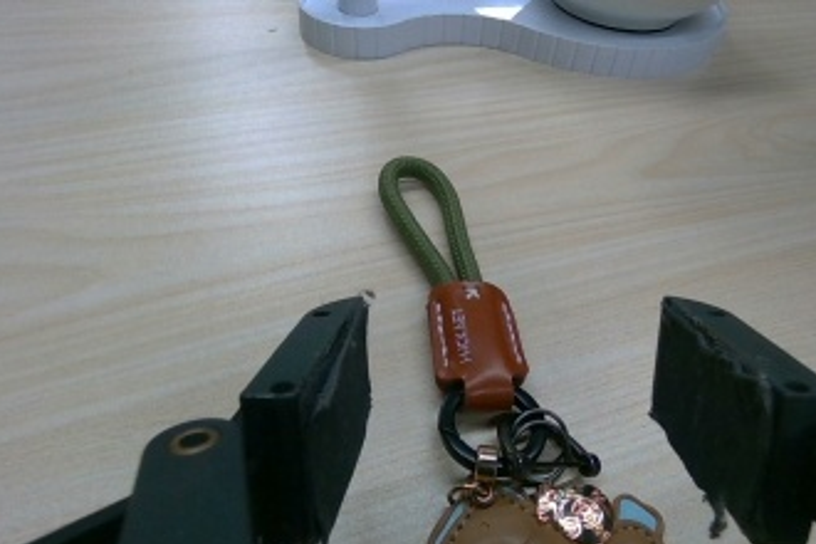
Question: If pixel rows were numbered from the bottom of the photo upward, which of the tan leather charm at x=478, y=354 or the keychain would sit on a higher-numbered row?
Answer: The tan leather charm.

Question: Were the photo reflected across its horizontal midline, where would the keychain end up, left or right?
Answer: Right.

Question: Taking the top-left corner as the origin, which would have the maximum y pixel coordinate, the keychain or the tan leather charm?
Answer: The keychain.

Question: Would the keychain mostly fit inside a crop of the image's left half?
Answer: No.

